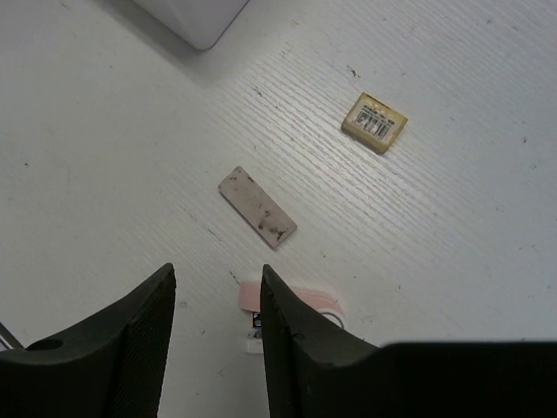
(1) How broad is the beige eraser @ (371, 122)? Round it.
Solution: Somewhere near 3 cm.
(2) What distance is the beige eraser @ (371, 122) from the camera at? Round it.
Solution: Somewhere near 24 cm.
